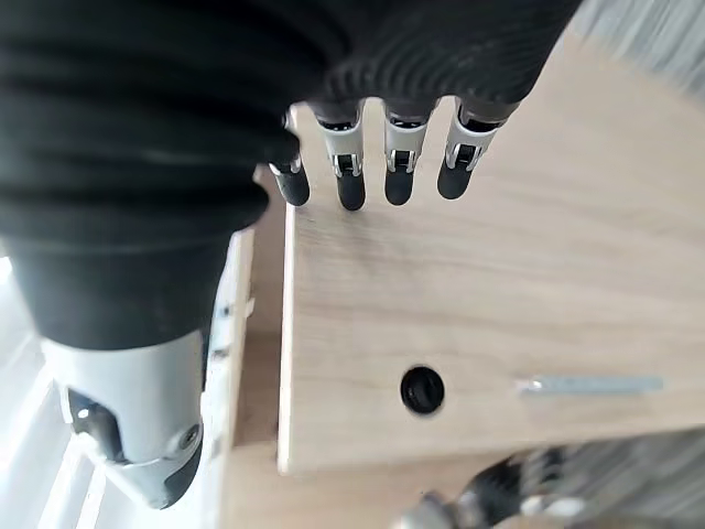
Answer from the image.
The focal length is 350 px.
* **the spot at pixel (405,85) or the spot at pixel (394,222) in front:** spot at pixel (405,85)
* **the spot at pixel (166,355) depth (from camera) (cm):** 6.5
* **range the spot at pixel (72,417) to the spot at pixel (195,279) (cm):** 3.6
